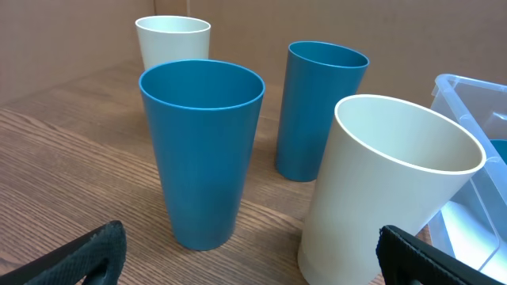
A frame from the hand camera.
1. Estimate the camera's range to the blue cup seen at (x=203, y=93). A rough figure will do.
24 cm from the camera.
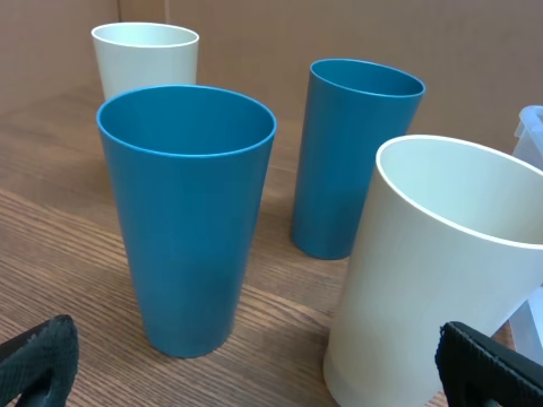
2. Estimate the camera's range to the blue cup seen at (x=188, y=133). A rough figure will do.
24 cm from the camera.
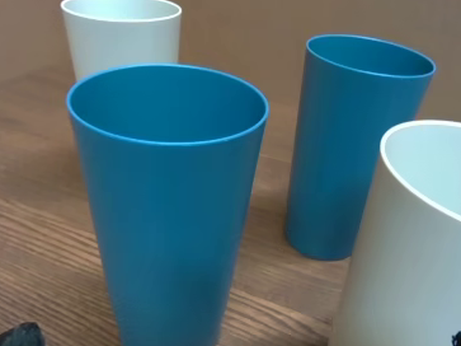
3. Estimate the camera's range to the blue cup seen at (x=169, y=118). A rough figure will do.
24 cm from the camera.
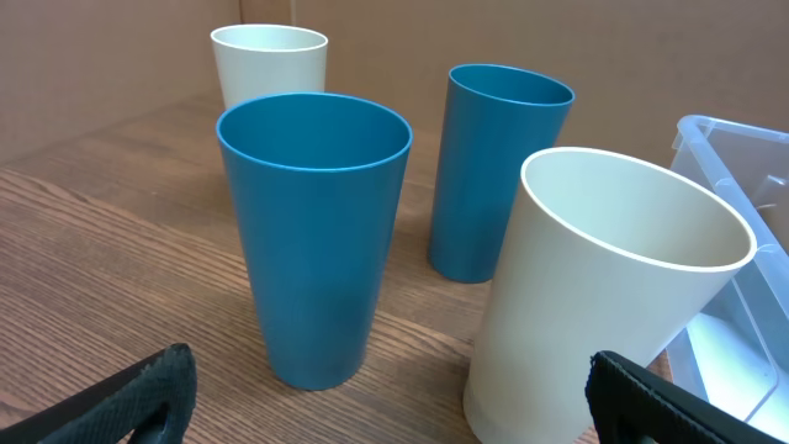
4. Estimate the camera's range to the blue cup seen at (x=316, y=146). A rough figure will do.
24 cm from the camera.
